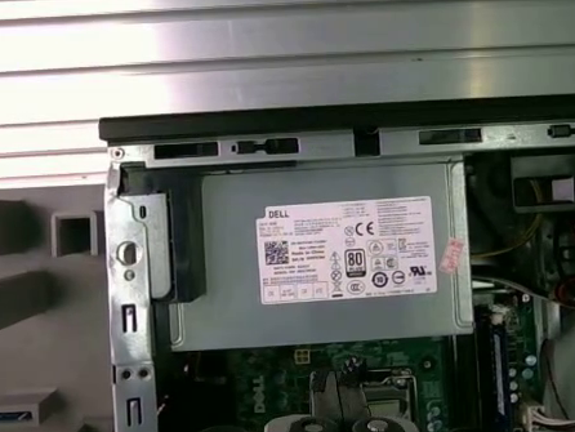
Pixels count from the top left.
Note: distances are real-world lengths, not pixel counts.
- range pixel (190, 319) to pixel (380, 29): 0.267 m
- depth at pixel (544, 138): 0.213 m
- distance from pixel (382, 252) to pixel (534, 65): 0.250 m
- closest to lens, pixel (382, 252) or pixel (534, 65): pixel (382, 252)
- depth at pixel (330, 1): 0.379 m
